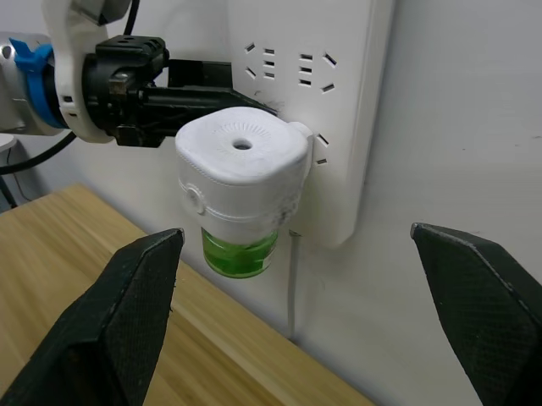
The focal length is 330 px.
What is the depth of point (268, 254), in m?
0.169
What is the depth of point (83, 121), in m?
0.180
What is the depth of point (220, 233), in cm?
13.8
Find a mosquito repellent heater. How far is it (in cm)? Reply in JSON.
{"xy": [240, 173], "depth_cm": 11.9}
